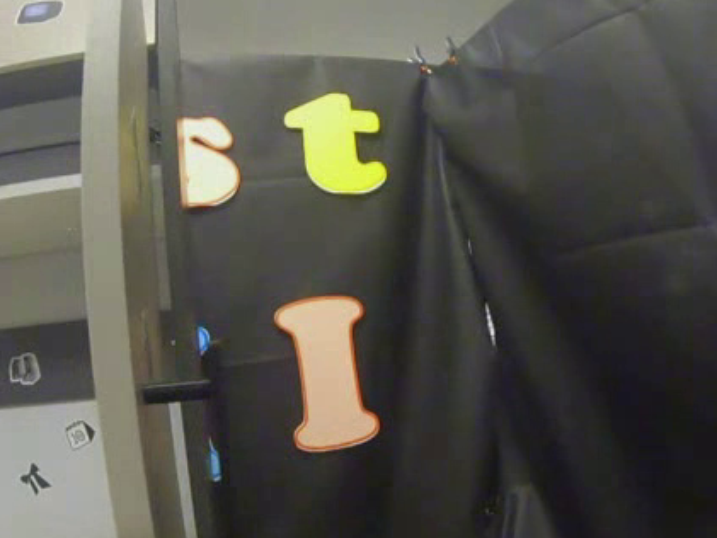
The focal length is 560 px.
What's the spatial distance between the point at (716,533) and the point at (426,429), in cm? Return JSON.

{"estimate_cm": 58.9}

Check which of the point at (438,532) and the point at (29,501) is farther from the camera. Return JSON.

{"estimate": "point at (438,532)"}

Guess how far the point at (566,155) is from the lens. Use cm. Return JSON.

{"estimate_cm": 81.3}

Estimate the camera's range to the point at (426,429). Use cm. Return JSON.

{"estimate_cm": 99.7}

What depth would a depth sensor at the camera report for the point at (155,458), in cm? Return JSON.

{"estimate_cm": 19.3}

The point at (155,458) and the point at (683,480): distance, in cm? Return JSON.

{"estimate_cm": 70.7}

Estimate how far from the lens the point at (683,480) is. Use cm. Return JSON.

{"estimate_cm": 60.2}

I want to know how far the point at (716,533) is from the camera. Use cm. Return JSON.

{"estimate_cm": 52.9}

